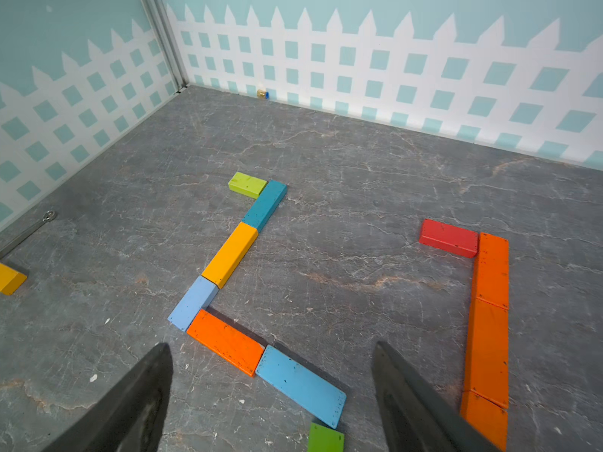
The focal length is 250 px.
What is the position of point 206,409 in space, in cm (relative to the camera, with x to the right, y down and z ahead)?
(-9.7, 17.3, 25.0)

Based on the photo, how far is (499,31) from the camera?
0.390 metres

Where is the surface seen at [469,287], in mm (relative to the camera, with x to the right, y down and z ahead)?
(193, 66, 321)

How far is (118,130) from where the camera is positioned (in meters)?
0.587

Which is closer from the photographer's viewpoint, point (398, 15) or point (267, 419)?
point (267, 419)

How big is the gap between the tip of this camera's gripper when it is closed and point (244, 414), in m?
0.203

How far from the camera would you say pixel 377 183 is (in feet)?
1.377

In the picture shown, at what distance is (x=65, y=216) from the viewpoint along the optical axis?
15.60 inches

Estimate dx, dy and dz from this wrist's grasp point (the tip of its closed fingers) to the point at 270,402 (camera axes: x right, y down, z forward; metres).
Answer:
(-0.022, 0.116, 0.159)

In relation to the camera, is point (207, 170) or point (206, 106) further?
point (206, 106)

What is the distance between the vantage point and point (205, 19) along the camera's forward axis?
54.8 cm

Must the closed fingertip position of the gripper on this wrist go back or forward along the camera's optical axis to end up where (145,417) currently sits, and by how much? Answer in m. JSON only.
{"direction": "back", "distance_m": 0.019}

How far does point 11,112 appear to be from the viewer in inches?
15.73

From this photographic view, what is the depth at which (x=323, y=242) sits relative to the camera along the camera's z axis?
35.9 cm

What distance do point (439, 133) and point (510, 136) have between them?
10.5cm

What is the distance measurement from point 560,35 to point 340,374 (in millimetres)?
496

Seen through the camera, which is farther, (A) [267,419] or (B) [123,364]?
(B) [123,364]

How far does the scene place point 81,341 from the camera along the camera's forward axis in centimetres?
28.4

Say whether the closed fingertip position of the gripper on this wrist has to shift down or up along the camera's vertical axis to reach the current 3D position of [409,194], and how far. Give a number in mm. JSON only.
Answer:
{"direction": "up", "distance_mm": 93}

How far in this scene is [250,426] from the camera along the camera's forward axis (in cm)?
24.4

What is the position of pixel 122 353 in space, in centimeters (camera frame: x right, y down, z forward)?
(-21.0, 13.9, 27.7)

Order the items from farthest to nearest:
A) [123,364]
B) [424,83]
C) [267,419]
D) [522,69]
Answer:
[424,83]
[522,69]
[123,364]
[267,419]

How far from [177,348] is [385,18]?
55.2 cm

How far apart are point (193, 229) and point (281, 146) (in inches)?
8.77

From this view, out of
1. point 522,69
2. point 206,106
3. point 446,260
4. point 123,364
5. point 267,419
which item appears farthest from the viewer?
point 206,106

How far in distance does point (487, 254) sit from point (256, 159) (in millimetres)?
362

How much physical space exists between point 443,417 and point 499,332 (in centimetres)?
27.2
